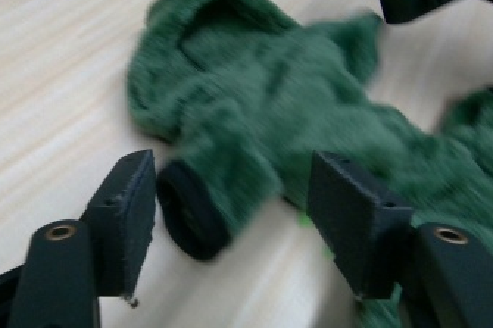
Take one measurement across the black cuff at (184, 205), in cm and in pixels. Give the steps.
True size ≈ 4.5 cm
Opposite edges: (163, 168), (213, 257)
Size in pixels = sqrt((213 - 163)^2 + (257 - 168)^2) = 102 px
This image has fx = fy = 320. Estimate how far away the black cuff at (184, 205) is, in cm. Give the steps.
Depth = focal length * true size / size in pixels = 320 * 4.5 / 102 = 14.1 cm
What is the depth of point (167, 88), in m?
0.19
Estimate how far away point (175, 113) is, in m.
0.17
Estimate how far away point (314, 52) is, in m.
0.16
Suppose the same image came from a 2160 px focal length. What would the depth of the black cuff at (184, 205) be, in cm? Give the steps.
Depth = focal length * true size / size in pixels = 2160 * 4.5 / 102 = 95.3 cm
